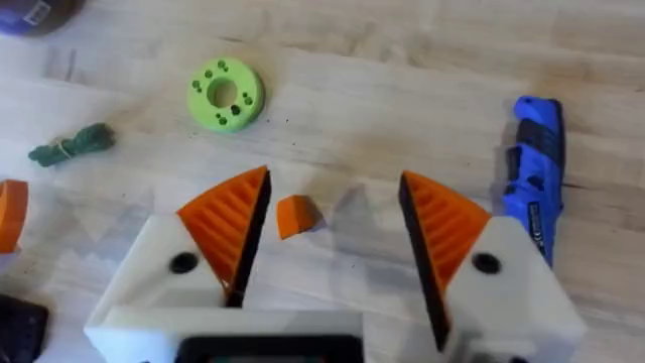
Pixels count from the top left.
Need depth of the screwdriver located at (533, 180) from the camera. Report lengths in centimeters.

36.4

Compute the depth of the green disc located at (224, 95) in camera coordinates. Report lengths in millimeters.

453

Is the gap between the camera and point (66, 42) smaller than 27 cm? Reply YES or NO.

NO.

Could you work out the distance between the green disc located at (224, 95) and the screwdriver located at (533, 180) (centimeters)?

35.7

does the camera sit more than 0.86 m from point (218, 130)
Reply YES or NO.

NO.

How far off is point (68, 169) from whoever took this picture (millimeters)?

478

